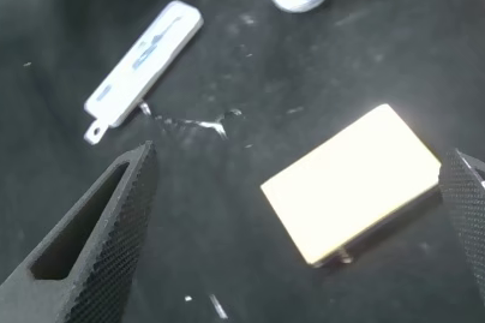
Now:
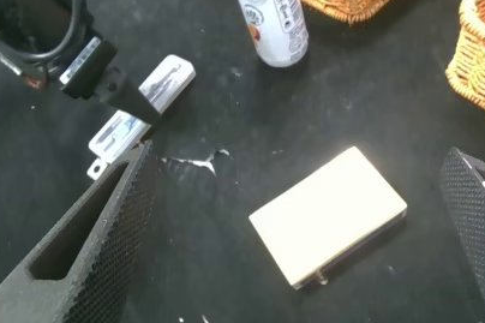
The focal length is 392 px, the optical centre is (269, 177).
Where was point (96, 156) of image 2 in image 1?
[94, 118]
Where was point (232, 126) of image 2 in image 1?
[243, 82]
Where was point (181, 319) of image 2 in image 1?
[188, 298]
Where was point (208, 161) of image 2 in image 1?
[217, 122]
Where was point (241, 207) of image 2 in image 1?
[254, 173]
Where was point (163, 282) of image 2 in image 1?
[168, 257]
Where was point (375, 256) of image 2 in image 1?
[407, 232]
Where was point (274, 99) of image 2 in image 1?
[291, 49]
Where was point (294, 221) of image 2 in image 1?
[314, 191]
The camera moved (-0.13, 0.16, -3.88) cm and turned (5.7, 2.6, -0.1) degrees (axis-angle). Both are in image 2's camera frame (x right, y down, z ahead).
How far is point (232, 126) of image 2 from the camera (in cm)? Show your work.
In image 1: (243, 82)
Lens distortion: small
With the camera's turn undone = (243, 82) rotated by (-5.7, -2.6, 0.1) degrees = (226, 122)
Disparity in x = 226 - 232 = -6 px, too small to triangulate
Depth ≈ 35.7 cm
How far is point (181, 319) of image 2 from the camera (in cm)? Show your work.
In image 1: (188, 298)
Lens distortion: small
With the camera's turn undone = (188, 298) rotated by (-5.7, -2.6, 0.1) degrees = (166, 344)
Disparity in y = 344 - 319 = 25 px
Pixels from centre = 344 - 177 = 167 px
Depth = (focal length × move down - pixels from centre × move ahead) / disparity = (392 × 0.16 - 167 × (-3.88)) / 25 = (62.72 - (-647.96)) / 25 = 710.68 / 25 = 28.4 cm
